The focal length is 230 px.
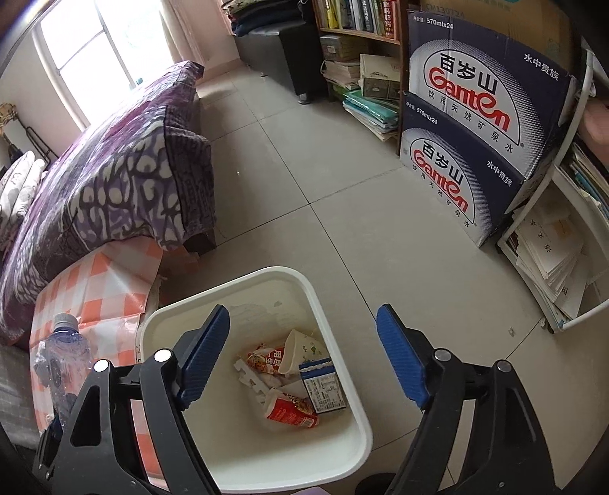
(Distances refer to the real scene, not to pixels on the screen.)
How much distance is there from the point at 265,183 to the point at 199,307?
530 millimetres

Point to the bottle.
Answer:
(61,354)

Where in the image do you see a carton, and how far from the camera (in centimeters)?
[324,388], 34.2 centimeters

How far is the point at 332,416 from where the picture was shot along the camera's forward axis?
0.331 m

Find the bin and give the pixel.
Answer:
(266, 272)

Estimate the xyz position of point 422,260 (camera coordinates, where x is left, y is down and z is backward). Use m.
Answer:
(-0.270, 0.026, -0.492)

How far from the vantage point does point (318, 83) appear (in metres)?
0.845

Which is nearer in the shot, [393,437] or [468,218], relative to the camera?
[393,437]

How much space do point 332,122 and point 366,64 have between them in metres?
0.311

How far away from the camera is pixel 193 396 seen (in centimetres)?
6.3

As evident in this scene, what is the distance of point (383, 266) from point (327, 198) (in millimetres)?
242

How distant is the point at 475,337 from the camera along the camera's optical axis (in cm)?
37.9

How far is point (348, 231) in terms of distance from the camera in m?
0.565

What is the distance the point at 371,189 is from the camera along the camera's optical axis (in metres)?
0.619

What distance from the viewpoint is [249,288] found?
0.810 ft

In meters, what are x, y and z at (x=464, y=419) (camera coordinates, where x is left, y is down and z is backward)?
(-0.332, 0.354, -0.300)

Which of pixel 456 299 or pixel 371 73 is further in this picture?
pixel 371 73

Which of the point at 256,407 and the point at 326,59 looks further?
the point at 326,59

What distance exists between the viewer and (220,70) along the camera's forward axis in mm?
1628

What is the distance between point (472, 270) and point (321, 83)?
930 mm

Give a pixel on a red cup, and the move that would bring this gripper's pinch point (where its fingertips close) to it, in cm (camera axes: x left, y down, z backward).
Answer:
(293, 412), offset (2.0, 23.8, -19.4)
